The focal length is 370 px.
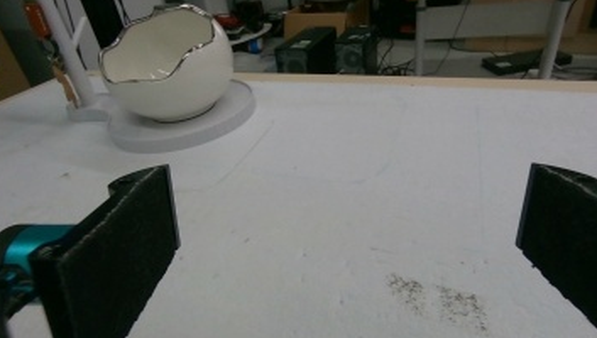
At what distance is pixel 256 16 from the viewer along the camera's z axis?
3193mm

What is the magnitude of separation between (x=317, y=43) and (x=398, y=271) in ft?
5.348

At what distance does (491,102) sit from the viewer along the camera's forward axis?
14.63 inches

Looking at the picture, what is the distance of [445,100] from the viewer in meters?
0.390

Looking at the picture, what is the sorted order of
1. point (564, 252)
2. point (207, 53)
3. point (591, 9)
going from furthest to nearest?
point (591, 9)
point (207, 53)
point (564, 252)

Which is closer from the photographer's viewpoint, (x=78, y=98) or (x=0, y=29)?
(x=78, y=98)

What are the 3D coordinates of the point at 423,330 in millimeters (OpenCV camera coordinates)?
(63, 81, 183)

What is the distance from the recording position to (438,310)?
191 mm

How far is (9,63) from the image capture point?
5.610 ft

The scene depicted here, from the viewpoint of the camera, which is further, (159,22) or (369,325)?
(159,22)

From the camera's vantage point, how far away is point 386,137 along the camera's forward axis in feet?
1.120

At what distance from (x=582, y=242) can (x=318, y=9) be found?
9.629 feet

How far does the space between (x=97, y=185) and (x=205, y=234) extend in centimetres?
14.2

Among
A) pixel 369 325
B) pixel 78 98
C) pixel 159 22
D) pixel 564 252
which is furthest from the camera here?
pixel 78 98

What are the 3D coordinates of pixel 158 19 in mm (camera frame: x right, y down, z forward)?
(-157, -168, 413)

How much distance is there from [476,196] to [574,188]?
0.651 feet

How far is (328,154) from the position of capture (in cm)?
32.8

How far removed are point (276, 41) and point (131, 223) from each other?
10.689ft

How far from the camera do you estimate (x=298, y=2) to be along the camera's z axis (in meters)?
3.218

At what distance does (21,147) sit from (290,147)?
0.319 meters

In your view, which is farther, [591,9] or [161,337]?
[591,9]

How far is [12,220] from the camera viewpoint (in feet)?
1.009

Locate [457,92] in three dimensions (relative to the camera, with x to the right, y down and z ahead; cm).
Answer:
(17.7, -8.6, 40.2)
